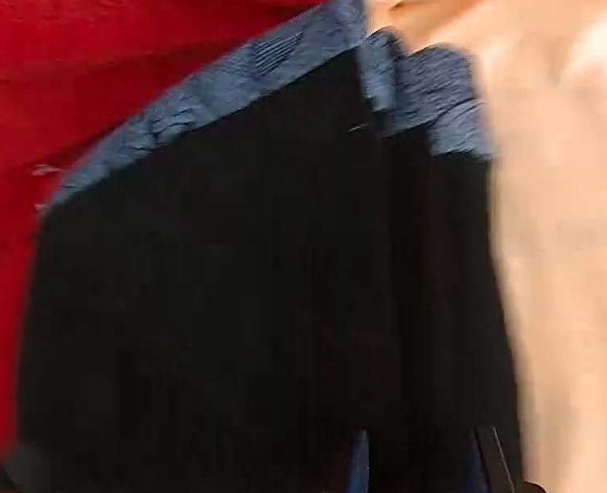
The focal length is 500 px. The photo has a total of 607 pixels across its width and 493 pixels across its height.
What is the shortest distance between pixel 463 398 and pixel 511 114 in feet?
0.367

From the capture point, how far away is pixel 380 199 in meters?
0.187

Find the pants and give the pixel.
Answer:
[232,316]

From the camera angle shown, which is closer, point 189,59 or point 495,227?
point 495,227

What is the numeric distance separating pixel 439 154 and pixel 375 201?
30 millimetres

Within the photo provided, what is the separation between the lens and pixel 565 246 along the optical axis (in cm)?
15.5

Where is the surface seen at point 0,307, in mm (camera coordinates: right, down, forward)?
(-372, 56, 522)

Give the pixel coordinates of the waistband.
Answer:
[275, 57]

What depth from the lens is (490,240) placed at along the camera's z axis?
168 millimetres

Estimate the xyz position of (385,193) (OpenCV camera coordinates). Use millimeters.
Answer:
(30, -20, 188)

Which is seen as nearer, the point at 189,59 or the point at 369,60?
the point at 369,60

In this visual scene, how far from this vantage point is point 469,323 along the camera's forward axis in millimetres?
158

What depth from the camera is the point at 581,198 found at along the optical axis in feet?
0.512

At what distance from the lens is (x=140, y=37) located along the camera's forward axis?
274 millimetres

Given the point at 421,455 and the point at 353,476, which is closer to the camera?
the point at 353,476

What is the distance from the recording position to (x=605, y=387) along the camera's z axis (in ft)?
0.435

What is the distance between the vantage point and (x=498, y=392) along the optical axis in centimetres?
14.8

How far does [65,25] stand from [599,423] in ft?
1.089

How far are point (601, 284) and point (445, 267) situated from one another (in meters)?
0.054
